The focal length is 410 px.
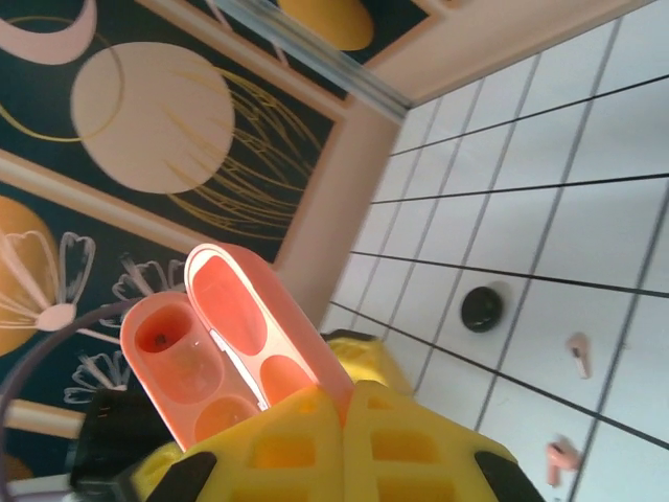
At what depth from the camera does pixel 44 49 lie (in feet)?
2.047

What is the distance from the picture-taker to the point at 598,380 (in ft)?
1.033

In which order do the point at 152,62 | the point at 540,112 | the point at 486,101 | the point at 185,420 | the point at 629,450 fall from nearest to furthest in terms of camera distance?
the point at 185,420 → the point at 629,450 → the point at 540,112 → the point at 486,101 → the point at 152,62

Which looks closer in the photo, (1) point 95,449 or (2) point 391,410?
(2) point 391,410

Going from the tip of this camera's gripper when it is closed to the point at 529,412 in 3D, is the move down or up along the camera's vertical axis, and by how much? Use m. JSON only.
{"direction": "down", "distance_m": 0.101}

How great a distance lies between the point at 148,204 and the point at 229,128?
0.195 metres

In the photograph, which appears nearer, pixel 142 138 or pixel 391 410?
pixel 391 410

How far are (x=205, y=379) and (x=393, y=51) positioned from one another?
724 millimetres

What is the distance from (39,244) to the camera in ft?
2.098

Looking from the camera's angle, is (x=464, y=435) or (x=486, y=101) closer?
(x=464, y=435)

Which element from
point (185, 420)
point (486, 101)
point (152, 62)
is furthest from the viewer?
point (152, 62)

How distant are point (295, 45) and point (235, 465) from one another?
81.9 centimetres

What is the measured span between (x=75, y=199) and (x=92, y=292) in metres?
0.152

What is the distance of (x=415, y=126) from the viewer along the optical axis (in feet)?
2.474

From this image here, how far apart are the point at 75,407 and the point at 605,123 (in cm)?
83.5

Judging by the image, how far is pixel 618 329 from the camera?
1.041 feet

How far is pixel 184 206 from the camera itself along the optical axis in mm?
722

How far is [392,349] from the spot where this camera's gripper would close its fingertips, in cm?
47.4

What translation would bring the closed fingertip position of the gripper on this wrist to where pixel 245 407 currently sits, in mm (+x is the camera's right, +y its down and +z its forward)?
(-28, 10, 26)

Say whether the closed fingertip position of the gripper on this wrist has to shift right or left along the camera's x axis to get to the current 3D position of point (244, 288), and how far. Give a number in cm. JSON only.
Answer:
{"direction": "left", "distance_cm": 2.4}

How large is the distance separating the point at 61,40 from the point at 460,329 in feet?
2.363

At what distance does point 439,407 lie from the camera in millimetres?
442

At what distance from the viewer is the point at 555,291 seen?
37.8 centimetres

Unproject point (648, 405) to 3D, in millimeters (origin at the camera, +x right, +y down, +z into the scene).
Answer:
(216, 103, 281)

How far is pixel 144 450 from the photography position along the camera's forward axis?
0.802 ft

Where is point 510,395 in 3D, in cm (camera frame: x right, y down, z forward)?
(16.1, 12.8, 37.4)

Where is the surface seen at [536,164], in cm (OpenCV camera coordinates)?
(22.7, -10.1, 45.9)
